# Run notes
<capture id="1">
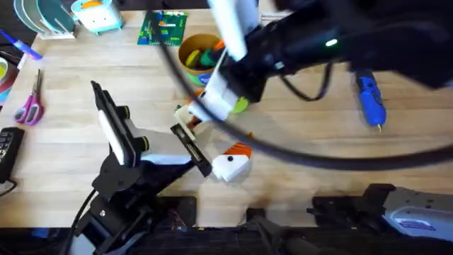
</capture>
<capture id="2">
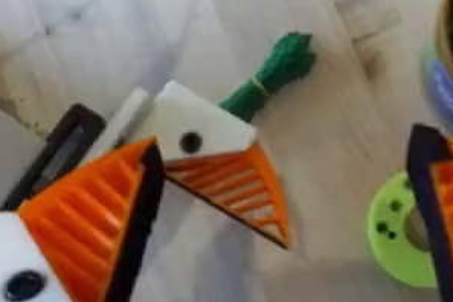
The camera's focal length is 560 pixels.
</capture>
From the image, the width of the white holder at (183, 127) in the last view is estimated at 4.1 centimeters.
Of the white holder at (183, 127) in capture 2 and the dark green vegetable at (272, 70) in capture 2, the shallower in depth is the white holder.
